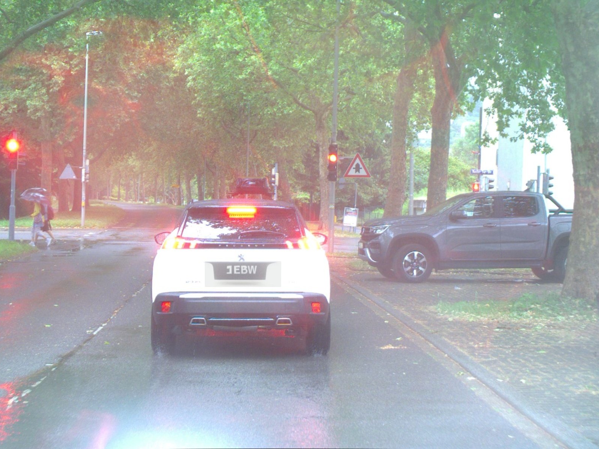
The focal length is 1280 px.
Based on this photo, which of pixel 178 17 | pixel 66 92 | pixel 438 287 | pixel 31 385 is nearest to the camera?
pixel 31 385

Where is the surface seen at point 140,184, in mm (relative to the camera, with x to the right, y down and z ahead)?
(-1482, -372, 11965)

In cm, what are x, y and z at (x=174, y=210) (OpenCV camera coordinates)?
(-117, -13, 1200)

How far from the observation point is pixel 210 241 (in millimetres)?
12037

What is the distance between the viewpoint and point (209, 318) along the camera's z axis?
11984 mm

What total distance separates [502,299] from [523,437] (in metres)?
12.2

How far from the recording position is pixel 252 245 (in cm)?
1197

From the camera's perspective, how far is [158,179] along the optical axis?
39.4 ft

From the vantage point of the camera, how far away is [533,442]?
841cm

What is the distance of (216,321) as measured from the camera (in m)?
11.9

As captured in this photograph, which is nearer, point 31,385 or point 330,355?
point 31,385

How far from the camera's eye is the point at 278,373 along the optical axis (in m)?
11.8

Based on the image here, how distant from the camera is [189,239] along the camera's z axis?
476 inches

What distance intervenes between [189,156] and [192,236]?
742 mm

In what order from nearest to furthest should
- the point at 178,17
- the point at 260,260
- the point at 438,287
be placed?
the point at 260,260 < the point at 438,287 < the point at 178,17

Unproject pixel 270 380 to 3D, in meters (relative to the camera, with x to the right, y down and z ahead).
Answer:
(-0.27, 1.43, 11.84)

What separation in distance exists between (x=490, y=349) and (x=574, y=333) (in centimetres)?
188

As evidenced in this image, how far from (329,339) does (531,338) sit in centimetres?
335

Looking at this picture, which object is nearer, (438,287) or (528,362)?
(528,362)

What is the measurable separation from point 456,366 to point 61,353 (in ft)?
12.3

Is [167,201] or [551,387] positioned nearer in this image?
[551,387]

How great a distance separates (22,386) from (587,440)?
4.63 metres

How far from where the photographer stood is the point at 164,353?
12.1 meters
